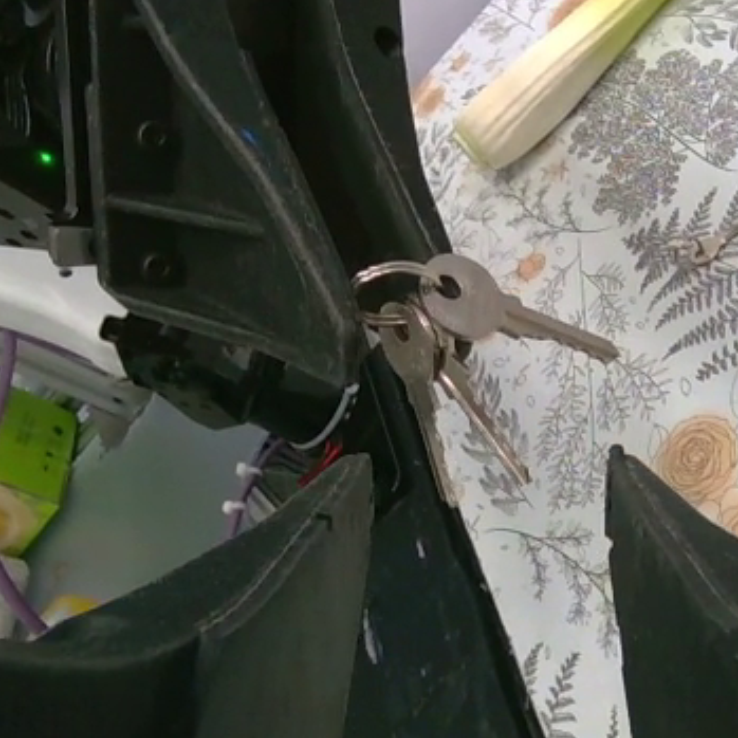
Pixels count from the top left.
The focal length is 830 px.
the thin key at (468, 305) camera depth:
0.159 m.
the thin key at (468, 305) lateral displacement:
0.004 m to the left.
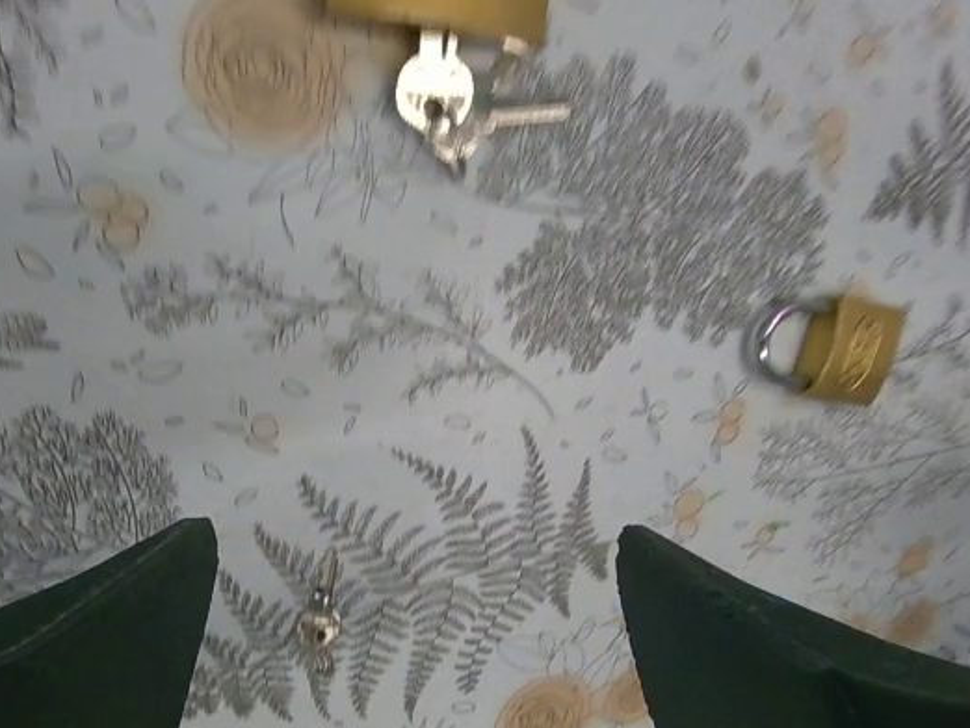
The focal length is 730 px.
the brass padlock at (853, 333) camera depth:
0.248 m.
the brass padlock at (853, 333) lateral displacement:
0.149 m to the right.
